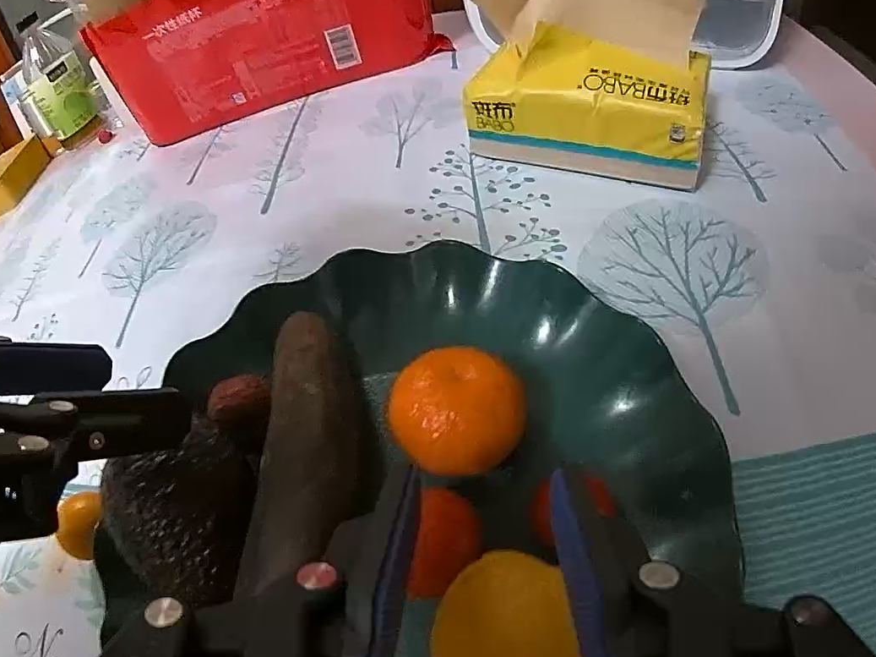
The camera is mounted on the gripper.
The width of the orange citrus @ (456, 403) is 5 centimeters.
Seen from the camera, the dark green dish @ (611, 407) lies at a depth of 18 centimeters.
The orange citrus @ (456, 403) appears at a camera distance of 16 centimeters.
